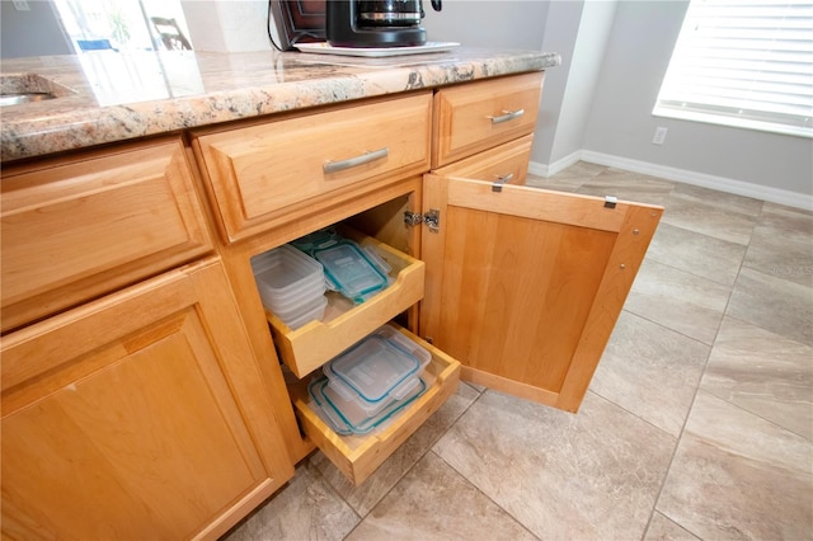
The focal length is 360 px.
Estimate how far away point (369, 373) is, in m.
0.906
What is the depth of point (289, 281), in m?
0.825
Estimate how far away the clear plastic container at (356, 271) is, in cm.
94.0
